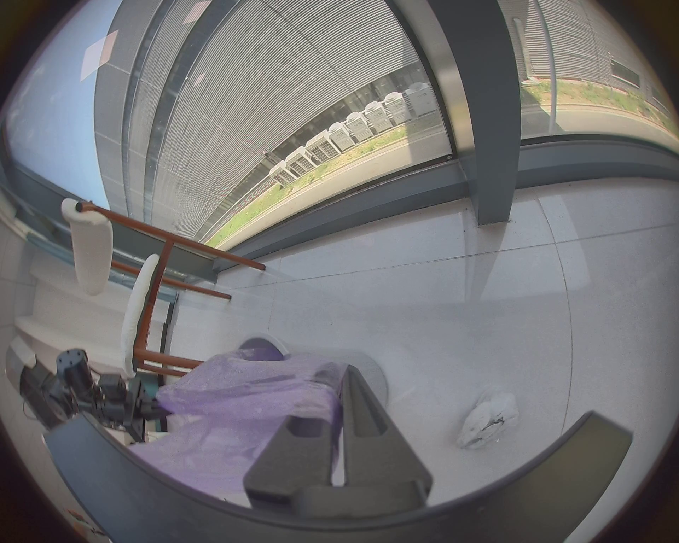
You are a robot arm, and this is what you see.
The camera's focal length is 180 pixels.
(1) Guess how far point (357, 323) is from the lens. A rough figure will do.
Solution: Roughly 0.40m from the viewpoint.
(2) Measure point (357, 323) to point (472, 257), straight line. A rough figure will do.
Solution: ~0.27m
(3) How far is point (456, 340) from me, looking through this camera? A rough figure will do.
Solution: Roughly 0.28m.
